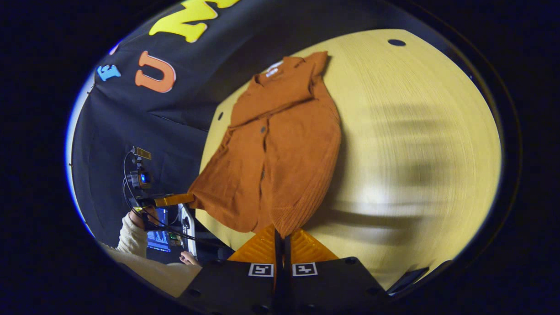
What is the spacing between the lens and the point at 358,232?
160 millimetres

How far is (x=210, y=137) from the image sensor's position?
75.6 cm

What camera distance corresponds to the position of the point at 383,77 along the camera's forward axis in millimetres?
186

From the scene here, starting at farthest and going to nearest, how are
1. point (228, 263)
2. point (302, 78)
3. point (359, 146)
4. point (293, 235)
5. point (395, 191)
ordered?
point (302, 78) → point (359, 146) → point (395, 191) → point (293, 235) → point (228, 263)

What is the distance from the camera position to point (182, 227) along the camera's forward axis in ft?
2.566

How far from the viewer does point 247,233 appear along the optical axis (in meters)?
0.320

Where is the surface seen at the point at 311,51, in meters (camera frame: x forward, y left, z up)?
(0.357, -0.103, 0.402)

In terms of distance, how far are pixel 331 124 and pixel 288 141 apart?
10.2 cm

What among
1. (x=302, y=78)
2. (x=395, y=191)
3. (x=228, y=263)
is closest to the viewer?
(x=228, y=263)

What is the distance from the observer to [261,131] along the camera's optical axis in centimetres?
37.5

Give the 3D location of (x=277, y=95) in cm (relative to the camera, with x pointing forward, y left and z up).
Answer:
(36.5, 0.9, 19.0)

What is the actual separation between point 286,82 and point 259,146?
0.715 feet

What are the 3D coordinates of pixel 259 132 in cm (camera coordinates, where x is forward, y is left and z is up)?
(38.2, 5.5, 7.6)

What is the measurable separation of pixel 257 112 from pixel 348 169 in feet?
0.982

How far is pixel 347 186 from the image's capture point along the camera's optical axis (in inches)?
7.76

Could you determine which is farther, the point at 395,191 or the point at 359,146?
the point at 359,146

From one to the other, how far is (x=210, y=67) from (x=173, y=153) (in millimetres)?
795

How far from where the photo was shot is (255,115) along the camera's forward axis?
396mm

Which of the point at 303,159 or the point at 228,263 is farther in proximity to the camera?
the point at 303,159

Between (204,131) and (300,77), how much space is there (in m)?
0.967

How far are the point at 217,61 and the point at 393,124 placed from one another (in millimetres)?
593

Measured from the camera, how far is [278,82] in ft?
1.291

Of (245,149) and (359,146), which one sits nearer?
(359,146)
